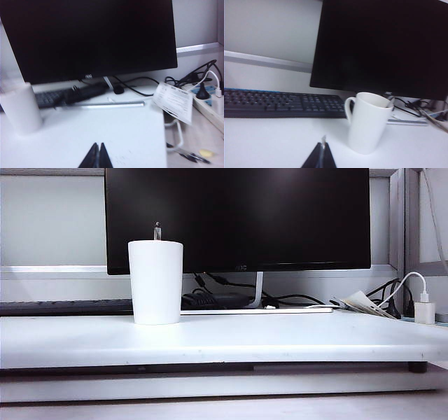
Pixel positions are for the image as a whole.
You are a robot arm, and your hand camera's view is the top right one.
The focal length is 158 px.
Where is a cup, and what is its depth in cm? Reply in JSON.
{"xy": [367, 122], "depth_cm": 32.6}
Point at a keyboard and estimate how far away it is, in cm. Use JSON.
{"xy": [284, 104], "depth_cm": 43.5}
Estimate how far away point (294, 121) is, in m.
0.416
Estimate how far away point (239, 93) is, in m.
0.442
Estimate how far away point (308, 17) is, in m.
0.572
